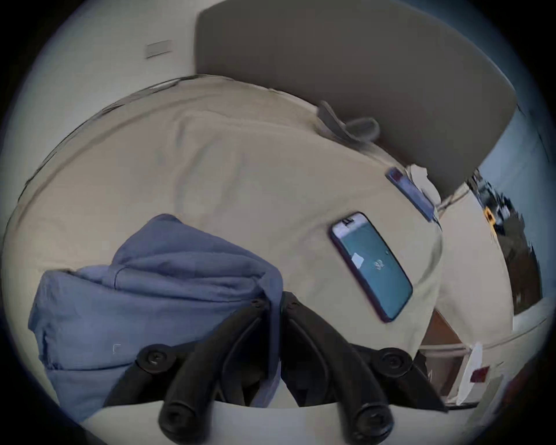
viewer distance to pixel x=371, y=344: 146 mm
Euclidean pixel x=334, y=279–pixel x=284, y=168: 193 mm
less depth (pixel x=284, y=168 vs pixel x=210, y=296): pixel x=210, y=296
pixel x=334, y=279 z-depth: 187 mm
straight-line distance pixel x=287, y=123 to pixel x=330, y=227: 303 mm
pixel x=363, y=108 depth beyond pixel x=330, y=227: 151 mm
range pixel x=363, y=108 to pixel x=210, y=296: 571 mm
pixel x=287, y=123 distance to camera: 371 mm
